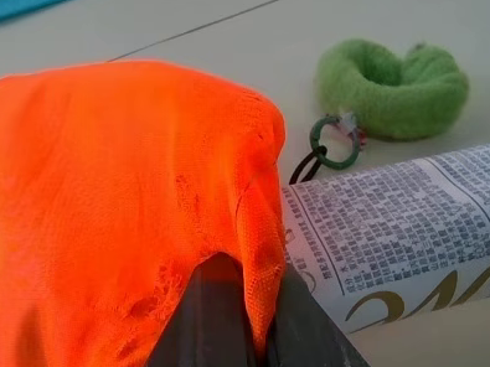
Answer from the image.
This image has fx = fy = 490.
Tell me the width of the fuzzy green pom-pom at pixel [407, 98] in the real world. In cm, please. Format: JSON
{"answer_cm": 6.2}
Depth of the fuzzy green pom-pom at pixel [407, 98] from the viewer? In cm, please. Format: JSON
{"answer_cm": 20.0}
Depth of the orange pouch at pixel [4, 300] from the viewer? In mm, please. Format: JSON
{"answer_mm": 130}
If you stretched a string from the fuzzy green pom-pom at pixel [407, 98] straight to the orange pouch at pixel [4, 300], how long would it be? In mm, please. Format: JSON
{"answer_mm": 172}
